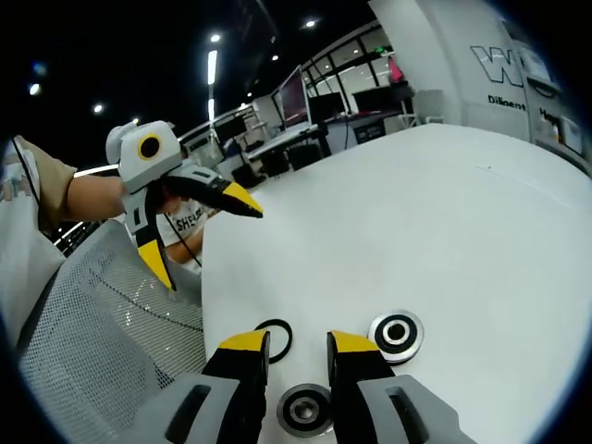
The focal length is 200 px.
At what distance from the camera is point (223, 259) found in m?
0.314

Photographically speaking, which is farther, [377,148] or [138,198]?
[377,148]

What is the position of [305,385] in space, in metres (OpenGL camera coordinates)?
(0.005, -0.103, -0.105)

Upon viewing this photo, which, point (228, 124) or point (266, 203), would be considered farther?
point (228, 124)

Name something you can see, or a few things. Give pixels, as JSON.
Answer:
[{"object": "ring", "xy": [275, 338]}]

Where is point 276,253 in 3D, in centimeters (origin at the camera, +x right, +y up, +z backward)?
(-3.1, -2.7, -27.4)

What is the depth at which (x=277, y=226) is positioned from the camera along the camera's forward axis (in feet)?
1.118

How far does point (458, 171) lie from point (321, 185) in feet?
1.027

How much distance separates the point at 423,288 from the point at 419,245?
0.197 feet

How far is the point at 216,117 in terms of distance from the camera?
386.7cm

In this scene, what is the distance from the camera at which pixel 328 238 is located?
26.4 centimetres

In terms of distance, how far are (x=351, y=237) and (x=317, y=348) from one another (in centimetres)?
14.9

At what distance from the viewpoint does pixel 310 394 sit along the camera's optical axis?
97mm

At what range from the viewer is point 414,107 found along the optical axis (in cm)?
156.2

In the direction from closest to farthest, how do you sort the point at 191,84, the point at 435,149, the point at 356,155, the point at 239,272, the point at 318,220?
the point at 239,272
the point at 318,220
the point at 435,149
the point at 356,155
the point at 191,84

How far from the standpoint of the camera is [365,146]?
0.611m

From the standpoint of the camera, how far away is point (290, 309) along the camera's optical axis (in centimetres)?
18.8

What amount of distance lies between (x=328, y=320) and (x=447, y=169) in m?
0.382
